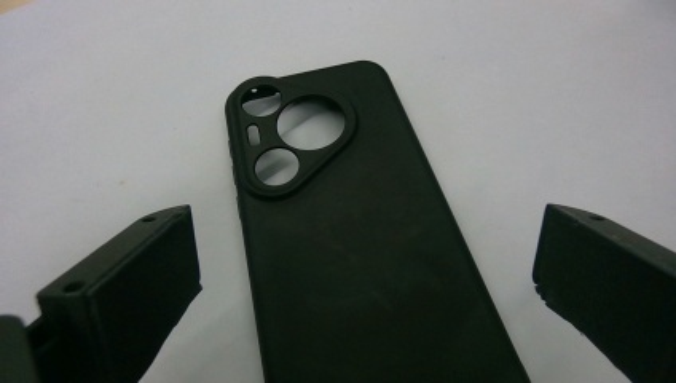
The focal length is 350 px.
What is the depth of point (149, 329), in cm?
6.8
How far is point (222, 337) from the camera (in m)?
0.119
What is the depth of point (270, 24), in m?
0.199
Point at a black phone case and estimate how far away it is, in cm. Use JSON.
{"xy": [377, 313], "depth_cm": 11.4}
